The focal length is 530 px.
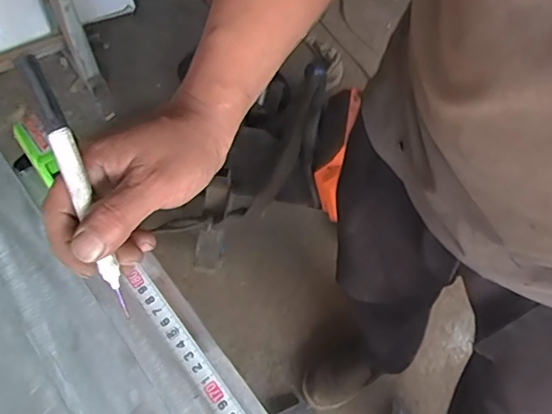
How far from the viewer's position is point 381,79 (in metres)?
0.524

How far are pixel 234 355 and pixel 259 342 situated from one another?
70mm

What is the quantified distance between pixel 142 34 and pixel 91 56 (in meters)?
0.298

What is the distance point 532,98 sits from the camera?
26.4 centimetres

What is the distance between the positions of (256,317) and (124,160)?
1043 millimetres

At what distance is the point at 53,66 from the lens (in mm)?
1697

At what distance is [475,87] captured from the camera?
295 mm

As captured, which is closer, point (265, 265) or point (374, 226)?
point (374, 226)

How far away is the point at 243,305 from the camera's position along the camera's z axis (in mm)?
1321

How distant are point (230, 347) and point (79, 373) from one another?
0.937 meters

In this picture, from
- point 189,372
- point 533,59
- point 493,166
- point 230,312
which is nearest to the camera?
point 533,59

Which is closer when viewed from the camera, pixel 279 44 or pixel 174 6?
pixel 279 44

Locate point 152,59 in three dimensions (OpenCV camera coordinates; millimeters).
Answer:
(-429, -512, 1861)

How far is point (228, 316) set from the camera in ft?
4.281

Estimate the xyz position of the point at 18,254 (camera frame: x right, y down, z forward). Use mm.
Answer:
(-190, 35, 399)

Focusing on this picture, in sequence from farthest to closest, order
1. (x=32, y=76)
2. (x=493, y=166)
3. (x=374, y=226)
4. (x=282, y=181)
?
(x=282, y=181) > (x=374, y=226) > (x=493, y=166) > (x=32, y=76)

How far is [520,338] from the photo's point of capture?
1.851ft

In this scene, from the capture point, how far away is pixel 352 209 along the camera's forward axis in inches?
25.76

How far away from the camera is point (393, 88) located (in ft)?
1.654

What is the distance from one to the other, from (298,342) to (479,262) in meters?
0.880

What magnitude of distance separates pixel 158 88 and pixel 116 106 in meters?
0.140

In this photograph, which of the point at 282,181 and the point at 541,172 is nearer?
the point at 541,172

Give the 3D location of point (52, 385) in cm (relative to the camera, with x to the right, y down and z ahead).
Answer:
(-14.8, 11.8, 35.6)
